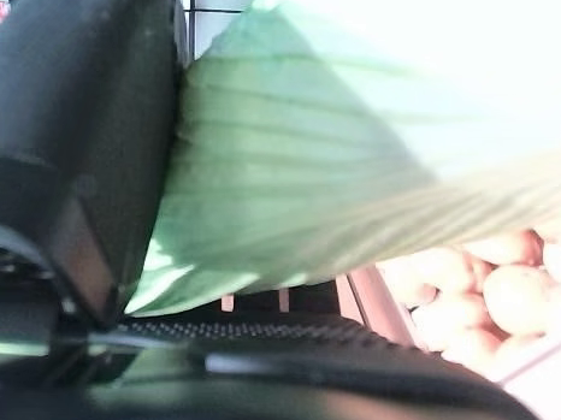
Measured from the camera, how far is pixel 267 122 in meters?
0.086

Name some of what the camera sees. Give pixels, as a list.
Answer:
- cabbage (372, 146)

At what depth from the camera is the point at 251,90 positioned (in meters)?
0.086

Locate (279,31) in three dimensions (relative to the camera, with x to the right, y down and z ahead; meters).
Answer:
(0.000, -0.042, 0.086)

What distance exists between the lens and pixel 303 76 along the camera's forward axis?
8.7 cm

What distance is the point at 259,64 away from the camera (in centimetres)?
8.6

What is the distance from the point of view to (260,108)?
0.086 metres

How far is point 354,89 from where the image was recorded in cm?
9.0

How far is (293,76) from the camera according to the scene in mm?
87

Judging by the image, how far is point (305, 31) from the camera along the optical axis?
8.7 cm

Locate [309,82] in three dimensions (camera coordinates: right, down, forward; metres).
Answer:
(0.007, -0.030, 0.088)
